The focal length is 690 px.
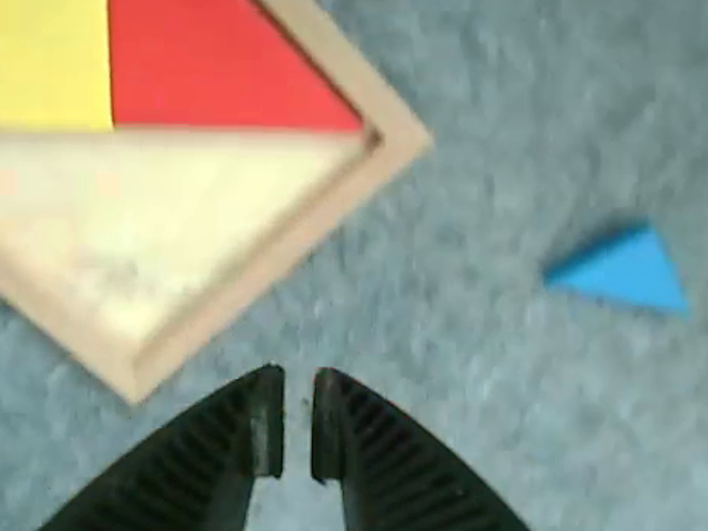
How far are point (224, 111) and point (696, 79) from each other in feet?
0.441

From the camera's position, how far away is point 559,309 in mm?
220

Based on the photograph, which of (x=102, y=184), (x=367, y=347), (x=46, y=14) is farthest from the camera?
(x=367, y=347)

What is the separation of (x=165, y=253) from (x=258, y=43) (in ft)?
0.216

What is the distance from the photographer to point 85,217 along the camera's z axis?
0.195 meters

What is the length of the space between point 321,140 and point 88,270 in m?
0.078

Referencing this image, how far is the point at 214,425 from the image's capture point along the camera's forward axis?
0.346 ft

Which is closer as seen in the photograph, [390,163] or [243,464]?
[243,464]

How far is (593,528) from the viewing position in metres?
0.247

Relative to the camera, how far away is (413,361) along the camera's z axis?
21.9 cm

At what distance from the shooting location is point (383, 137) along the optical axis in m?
0.190

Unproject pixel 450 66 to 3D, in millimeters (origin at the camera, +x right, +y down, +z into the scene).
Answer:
(27, -56, 194)

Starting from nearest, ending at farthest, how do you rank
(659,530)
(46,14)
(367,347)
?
(46,14) → (367,347) → (659,530)

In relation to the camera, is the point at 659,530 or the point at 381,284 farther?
the point at 659,530

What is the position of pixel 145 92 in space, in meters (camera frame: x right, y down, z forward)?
(-0.055, -0.045, 0.179)

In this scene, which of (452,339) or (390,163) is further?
(452,339)

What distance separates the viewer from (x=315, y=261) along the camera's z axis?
0.208m

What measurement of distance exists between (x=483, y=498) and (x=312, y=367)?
12.6cm

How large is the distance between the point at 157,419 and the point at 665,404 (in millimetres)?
166

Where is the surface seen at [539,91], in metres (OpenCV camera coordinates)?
(0.053, -0.050, 0.198)

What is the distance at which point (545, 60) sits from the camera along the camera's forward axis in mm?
196

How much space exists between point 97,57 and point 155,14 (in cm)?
1.9

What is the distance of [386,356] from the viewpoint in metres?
0.218
